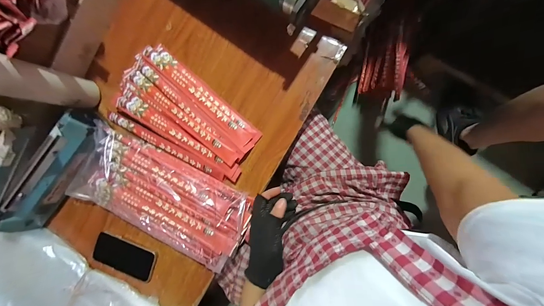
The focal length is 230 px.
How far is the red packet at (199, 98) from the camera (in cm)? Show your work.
Endpoints: (145, 48), (254, 145)
Actual size ≈ 31.0 cm
Apparent size = √((254 - 145)² + (145 - 48)²) = 146 px
Distance = focal length × actual size / apparent size = 230 × 31.0 / 146 = 48.8 cm
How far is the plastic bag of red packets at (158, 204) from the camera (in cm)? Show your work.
Endpoints: (86, 159), (242, 240)
Actual size ≈ 36.4 cm
Apparent size = √((242 - 86)² + (240 - 159)²) = 176 px
Distance = focal length × actual size / apparent size = 230 × 36.4 / 176 = 47.6 cm
